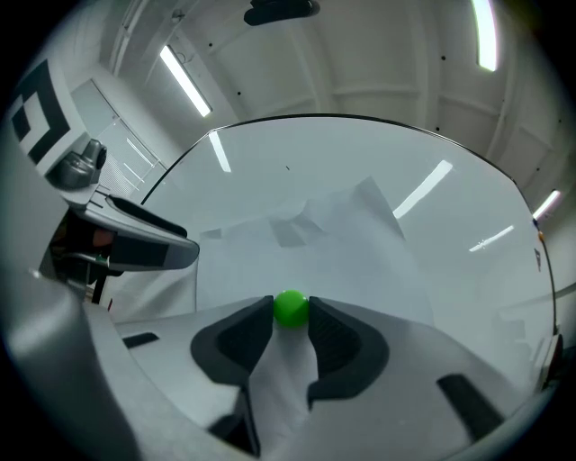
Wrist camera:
what's the real distance the surface at 191,229 to the surface at 184,276
Roughly is fine. Answer in a sentence. -> It's about 3 in.
Which is the more distant of the surface at 410,248 and the surface at 184,276? Answer in a sentence. -> The surface at 184,276 is the farther one.
Range to the surface at 305,250? Roughly is fine. Tell me briefly. -> About 5 in.
does the surface at 257,244 exceed 10 in in distance from the camera
Reply YES or NO. -> NO
At what distance from the camera does the surface at 191,229 appear? Roughly is fine. Tell me briefly. -> Roughly 7 in from the viewpoint.
What's the depth of the surface at 353,201 in this frame? Roughly is fine. Answer in a sentence. -> It's roughly 6 in from the lens.
Report the depth value at the surface at 340,208. Roughly is fine. Tell me briefly. -> Close to 6 in.
